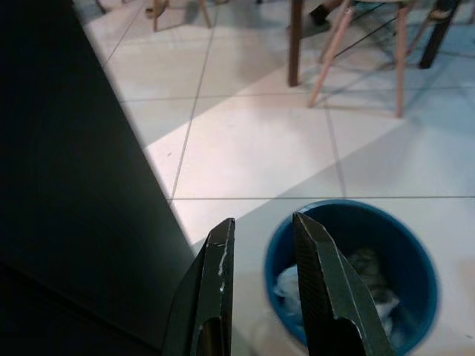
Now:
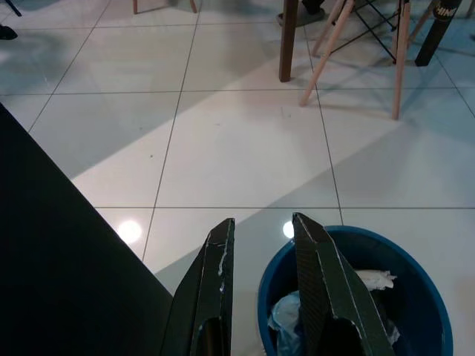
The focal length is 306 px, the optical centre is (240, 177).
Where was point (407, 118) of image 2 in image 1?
[411, 116]
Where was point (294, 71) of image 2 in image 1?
[302, 77]
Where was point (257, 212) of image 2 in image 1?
[267, 202]
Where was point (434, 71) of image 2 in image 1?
[437, 73]
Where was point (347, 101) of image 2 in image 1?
[352, 102]
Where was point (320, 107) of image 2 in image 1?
[327, 108]
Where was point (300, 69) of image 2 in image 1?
[307, 75]
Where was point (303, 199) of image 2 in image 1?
[310, 191]
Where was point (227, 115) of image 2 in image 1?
[239, 117]
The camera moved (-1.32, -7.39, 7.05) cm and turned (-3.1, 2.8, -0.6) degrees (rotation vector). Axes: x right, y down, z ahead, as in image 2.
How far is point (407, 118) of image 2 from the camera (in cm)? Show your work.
In image 1: (411, 116)
Lens distortion: small
With the camera's turn undone = (411, 116) rotated by (3.1, -2.8, 0.6) degrees = (394, 102)
Parallax in y = 102 − 118 = -16 px
Pixels from centre = 102 − 177 = -75 px
Depth = (focal length × move down − pixels from centre × move ahead) / parallax = (306 × (-7.39) − (-75) × 7.05) / (-16) = (-2261.34 − (-528.75)) / (-16) = -1732.59 / (-16) = 108.3 cm
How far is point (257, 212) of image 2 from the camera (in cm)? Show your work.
In image 1: (267, 202)
Lens distortion: small
With the camera's turn undone = (267, 202) rotated by (3.1, -2.8, 0.6) degrees = (252, 186)
Parallax in y = 186 − 212 = -26 px
Pixels from centre = 186 − 177 = 9 px
Depth = (focal length × move down − pixels from centre × move ahead) / parallax = (306 × (-7.39) − 9 × 7.05) / (-26) = (-2261.34 − 63.45) / (-26) = -2324.79 / (-26) = 89.4 cm
